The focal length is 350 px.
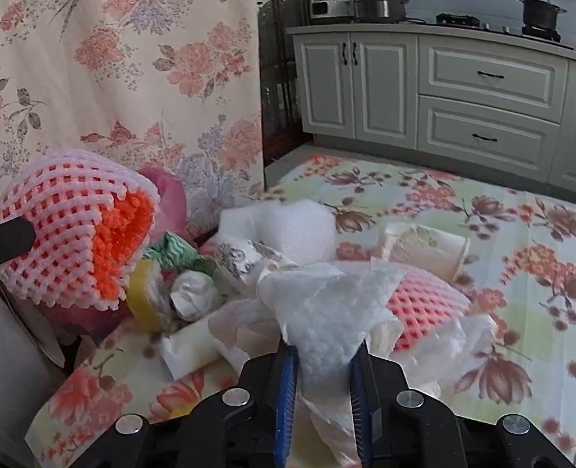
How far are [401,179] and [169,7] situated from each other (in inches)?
20.87

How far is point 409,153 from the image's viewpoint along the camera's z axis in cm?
181.2

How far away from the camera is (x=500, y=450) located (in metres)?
0.06

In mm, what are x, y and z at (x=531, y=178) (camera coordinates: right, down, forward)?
(1201, -295, 1398)

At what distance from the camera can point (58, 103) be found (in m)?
0.44

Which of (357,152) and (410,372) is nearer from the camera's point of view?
(410,372)

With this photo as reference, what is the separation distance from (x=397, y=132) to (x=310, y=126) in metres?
0.59

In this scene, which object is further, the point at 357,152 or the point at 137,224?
the point at 357,152

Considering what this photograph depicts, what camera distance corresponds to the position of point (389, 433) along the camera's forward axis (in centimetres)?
6.8

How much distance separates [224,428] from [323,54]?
2.03m

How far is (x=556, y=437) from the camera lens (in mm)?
168

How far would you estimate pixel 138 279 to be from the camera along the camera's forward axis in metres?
0.30

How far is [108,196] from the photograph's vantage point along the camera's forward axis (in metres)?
0.15

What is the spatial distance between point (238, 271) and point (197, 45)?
1.733 ft

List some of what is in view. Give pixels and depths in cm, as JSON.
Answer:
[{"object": "floral curtain", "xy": [94, 46], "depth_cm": 43.6}, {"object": "crumpled white paper towel", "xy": [330, 321], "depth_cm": 10.0}]

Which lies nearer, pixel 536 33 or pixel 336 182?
pixel 336 182

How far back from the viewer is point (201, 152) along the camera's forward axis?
699 millimetres

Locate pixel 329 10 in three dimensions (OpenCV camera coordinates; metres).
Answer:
(0.216, -1.347, 1.757)
